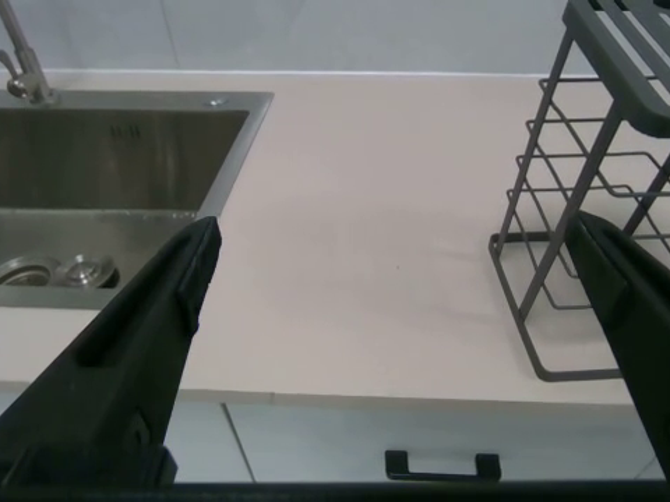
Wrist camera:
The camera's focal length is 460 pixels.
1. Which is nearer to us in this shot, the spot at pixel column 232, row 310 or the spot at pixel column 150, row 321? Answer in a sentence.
The spot at pixel column 150, row 321 sits closer.
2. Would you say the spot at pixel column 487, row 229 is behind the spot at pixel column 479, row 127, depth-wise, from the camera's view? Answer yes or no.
No
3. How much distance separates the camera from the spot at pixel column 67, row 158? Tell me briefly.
Estimated at 67 cm.
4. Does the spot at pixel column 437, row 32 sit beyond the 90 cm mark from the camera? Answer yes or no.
No
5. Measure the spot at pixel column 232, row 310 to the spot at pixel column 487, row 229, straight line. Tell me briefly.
Just about 24 cm.
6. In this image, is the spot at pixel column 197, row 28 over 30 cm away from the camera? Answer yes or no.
Yes
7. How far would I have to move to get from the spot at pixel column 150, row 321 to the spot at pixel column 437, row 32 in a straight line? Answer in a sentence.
I get 68 cm.
